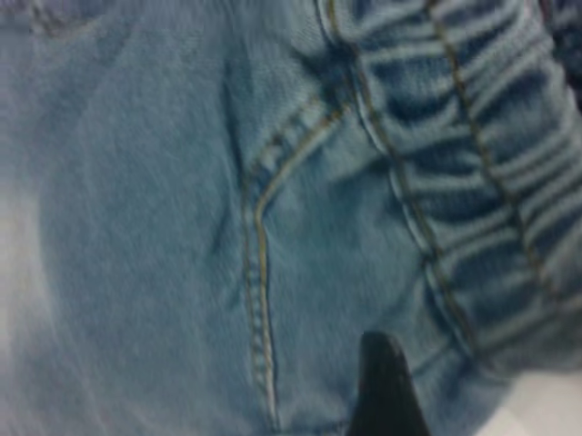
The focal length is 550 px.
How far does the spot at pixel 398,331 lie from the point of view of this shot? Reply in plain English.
In camera coordinates, the spot at pixel 398,331 has a depth of 175 millimeters.
